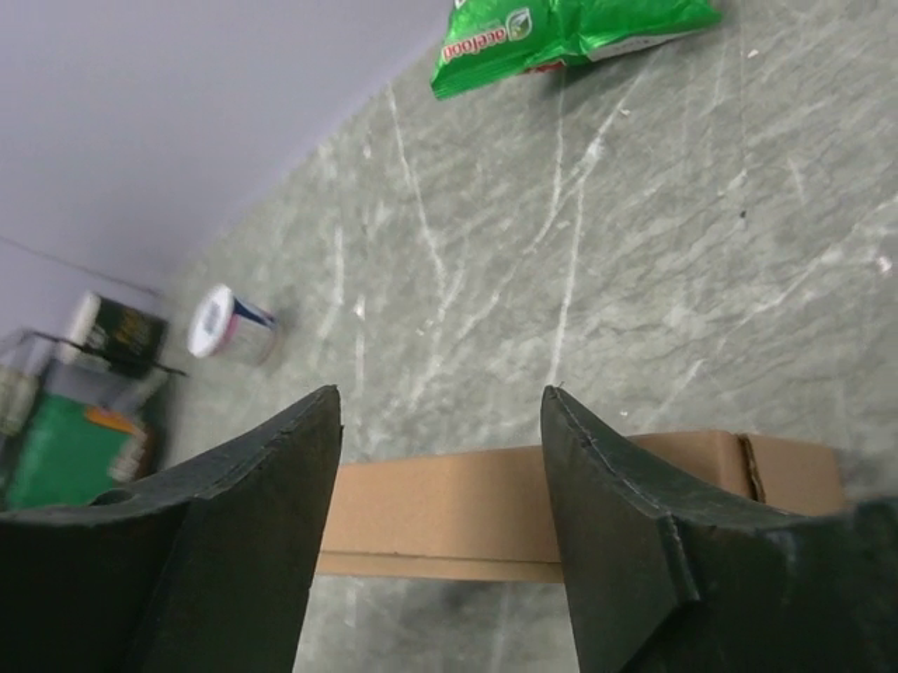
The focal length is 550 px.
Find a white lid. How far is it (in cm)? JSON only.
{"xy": [211, 321], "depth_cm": 53.2}
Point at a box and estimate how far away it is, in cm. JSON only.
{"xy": [463, 515], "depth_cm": 15.9}
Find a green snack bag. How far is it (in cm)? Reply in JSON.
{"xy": [497, 38], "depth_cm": 35.3}
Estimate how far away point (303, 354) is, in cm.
51.8
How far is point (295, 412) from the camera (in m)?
0.122
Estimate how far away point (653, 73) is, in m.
0.353
